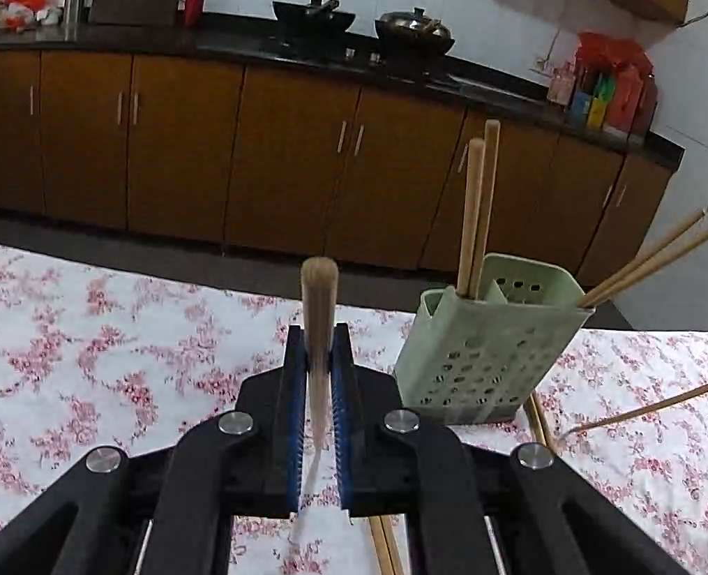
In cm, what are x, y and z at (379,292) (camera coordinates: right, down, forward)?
(9.8, 1.8, 163.2)

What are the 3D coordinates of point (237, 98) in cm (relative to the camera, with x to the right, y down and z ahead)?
(-36.4, -59.2, 122.5)

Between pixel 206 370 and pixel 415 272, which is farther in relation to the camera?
pixel 415 272

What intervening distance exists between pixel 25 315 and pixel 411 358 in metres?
0.356

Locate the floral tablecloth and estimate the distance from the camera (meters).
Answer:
(42, 377), 0.281 meters

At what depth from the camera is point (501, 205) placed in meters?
1.573

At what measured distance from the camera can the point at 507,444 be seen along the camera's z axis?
0.359m

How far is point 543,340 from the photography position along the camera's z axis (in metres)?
0.317

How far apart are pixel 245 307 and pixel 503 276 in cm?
24.7

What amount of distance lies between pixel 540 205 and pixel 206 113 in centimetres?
129.8

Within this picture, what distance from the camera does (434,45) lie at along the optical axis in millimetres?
1379

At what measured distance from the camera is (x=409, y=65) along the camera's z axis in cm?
144.2

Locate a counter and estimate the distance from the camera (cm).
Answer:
[195,42], 117.6 cm

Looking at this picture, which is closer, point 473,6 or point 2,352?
point 2,352

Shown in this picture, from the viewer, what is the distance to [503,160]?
4.796 feet

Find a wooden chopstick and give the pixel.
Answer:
(319,308)

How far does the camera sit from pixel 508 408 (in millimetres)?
374

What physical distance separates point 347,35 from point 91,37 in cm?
104.2

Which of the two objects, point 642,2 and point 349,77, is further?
point 642,2

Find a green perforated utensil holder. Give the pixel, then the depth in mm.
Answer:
[485,349], 310 mm

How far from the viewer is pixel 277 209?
148.0cm
